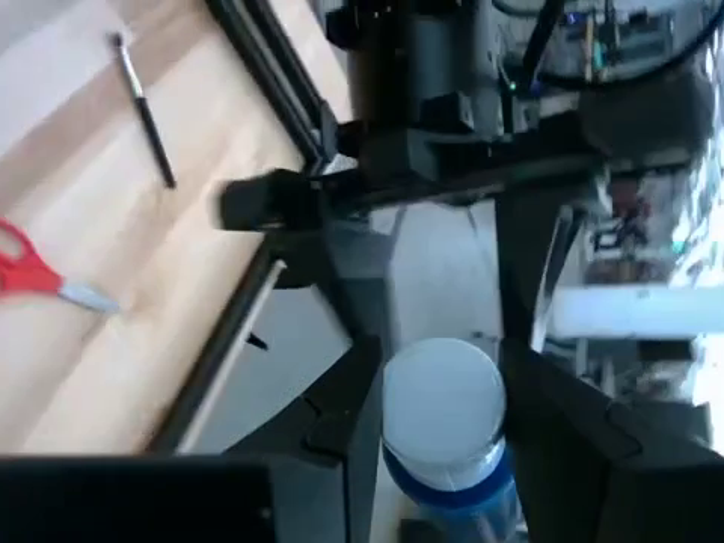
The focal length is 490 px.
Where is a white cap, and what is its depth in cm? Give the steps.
Pixel: (444, 391)
Edge pixels: (444, 338), (444, 489)
Span in the image = 489 - 338 = 151 px
Physical span ≈ 3.1 cm
Depth = focal length · physical span / span in the image = 490 · 3.1 / 151 = 10.1 cm
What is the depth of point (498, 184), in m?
0.173
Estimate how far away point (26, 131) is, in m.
0.352
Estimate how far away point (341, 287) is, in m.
0.190
